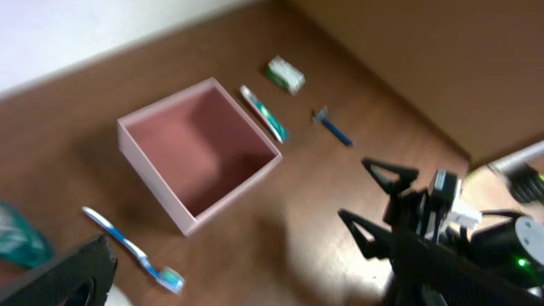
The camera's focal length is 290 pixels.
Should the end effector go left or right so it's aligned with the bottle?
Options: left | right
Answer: left
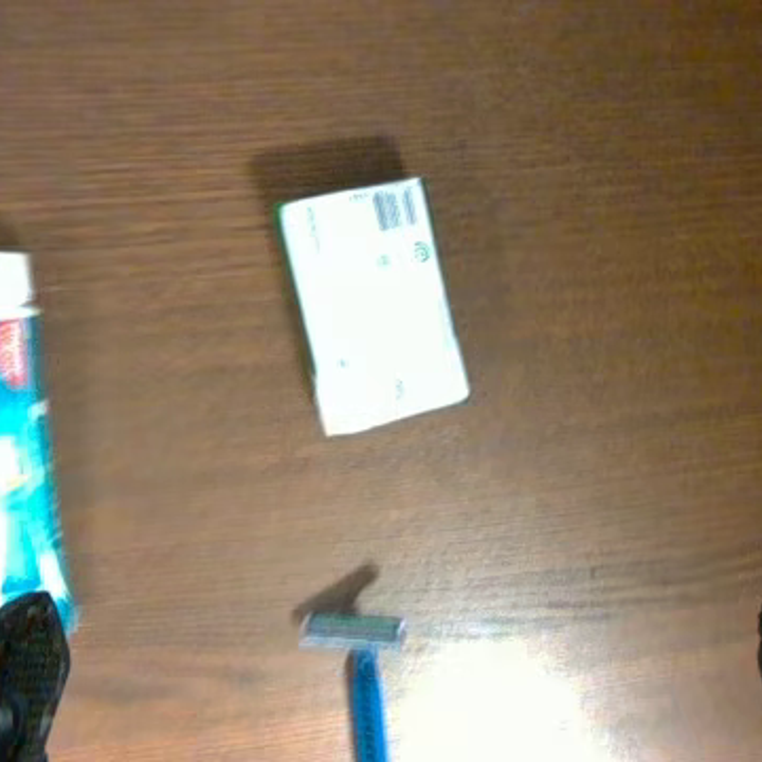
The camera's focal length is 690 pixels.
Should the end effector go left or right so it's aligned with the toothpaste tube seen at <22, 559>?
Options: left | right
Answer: left
